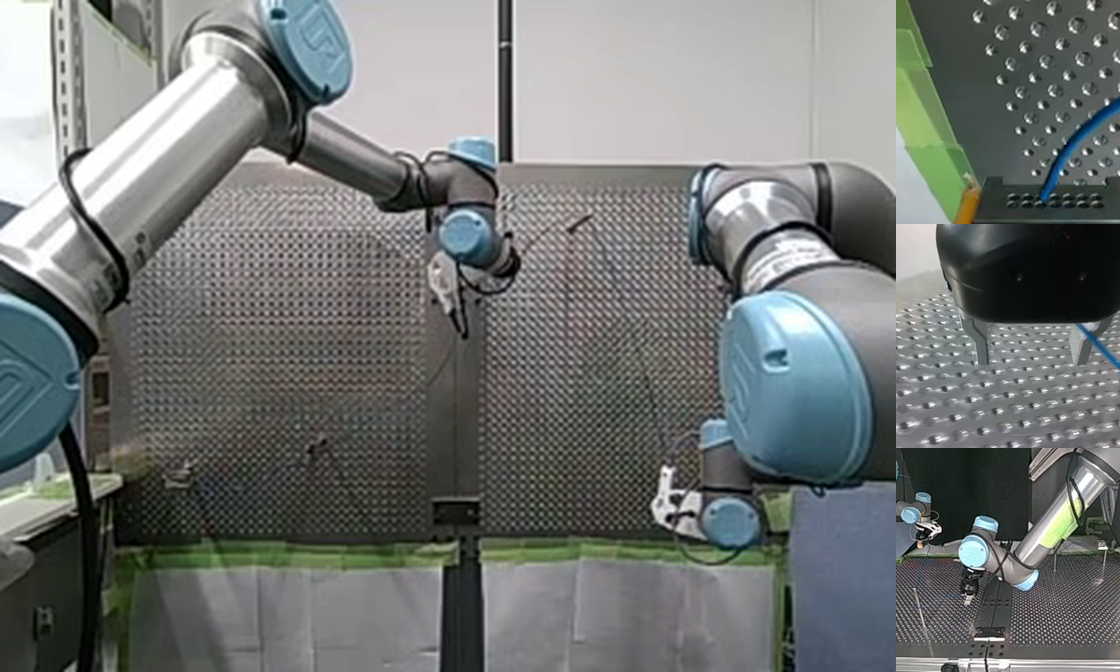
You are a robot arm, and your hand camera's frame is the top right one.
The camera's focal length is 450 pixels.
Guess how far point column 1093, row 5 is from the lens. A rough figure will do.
About 22 cm.
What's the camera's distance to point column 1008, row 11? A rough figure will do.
Point column 1008, row 11 sits about 23 cm away.
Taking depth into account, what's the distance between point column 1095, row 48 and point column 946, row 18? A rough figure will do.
It's about 8 cm.
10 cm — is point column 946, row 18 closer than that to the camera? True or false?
false
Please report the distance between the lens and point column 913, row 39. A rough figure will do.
Around 26 cm.
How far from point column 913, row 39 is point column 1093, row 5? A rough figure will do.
10 cm
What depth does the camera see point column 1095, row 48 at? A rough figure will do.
I'd say 23 cm.
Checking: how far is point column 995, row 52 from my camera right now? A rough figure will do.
I'd say 25 cm.
